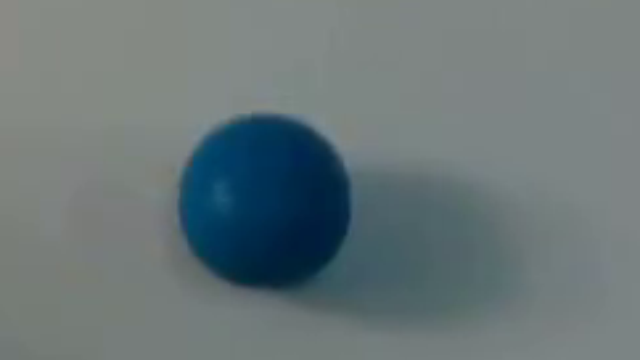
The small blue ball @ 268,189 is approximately 4cm in width.
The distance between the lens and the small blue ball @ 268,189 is 38cm.
